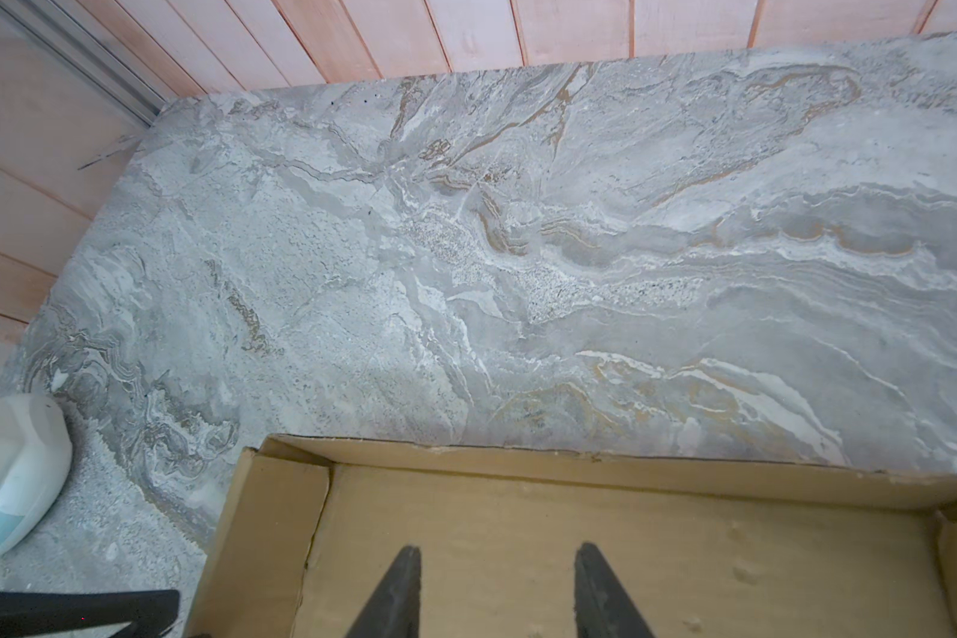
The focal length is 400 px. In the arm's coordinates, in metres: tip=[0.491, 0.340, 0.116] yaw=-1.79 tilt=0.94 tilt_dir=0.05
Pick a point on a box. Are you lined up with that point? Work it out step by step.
Box: pixel (834, 586)
Where the gripper would land if lowered vertically: (565, 548)
Gap right in the image ≈ 0.098 m
Gap up in the image ≈ -0.011 m
Image right, in the arm's axes = (cos(yaw), sin(yaw)) = (cos(-1.79), sin(-1.79)) = (-0.217, -0.976)
Image up, in the arm's axes = (-sin(yaw), cos(yaw)) = (0.976, -0.217)
Move = gap right * image right + gap up * image up = 0.098 * (-0.217, -0.976) + (-0.011) * (0.976, -0.217) = (-0.032, -0.093) m
New position = tip + move = (0.491, 0.340) + (-0.032, -0.093) = (0.459, 0.247) m
Length of the move = sqrt((-0.032)^2 + (-0.093)^2) = 0.098 m
Lined up (within 0.02 m)? 0.098 >= 0.02, so no
